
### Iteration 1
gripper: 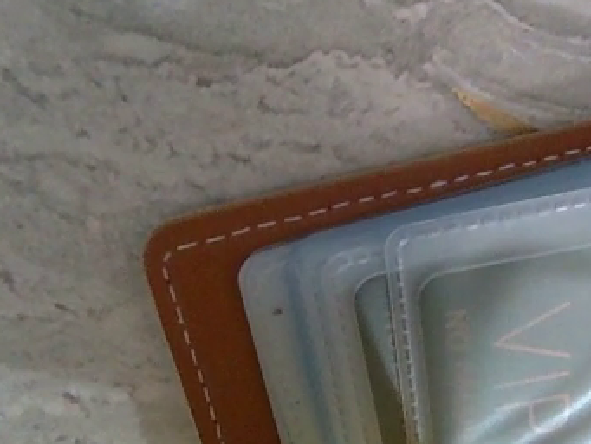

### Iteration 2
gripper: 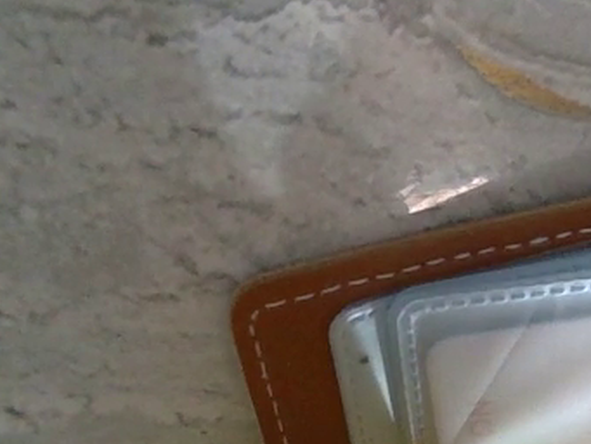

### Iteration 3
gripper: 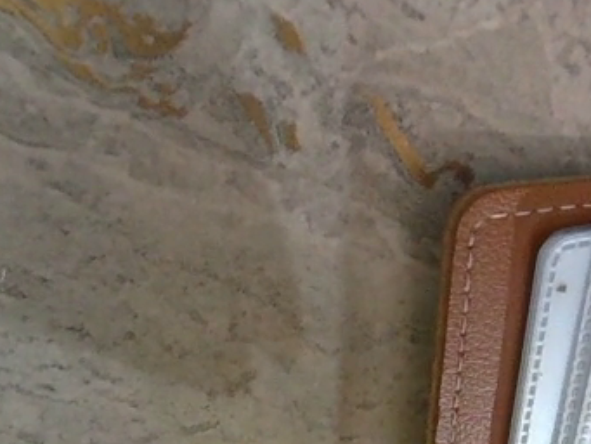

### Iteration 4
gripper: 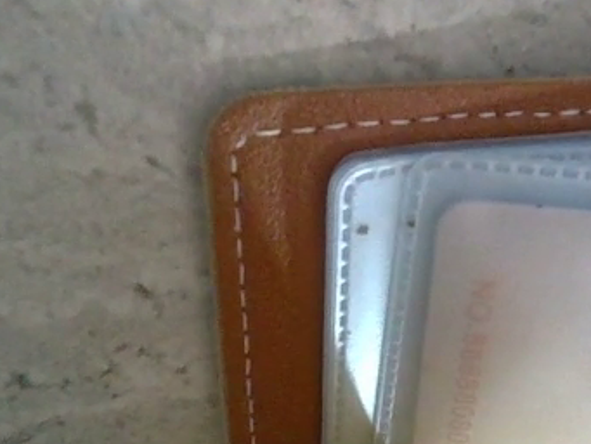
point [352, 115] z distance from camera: 6.3 cm
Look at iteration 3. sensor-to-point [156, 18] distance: 7.1 cm
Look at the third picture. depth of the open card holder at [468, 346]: 8.4 cm
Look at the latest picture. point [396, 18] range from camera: 6.4 cm
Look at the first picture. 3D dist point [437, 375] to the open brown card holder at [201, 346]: 2.9 cm
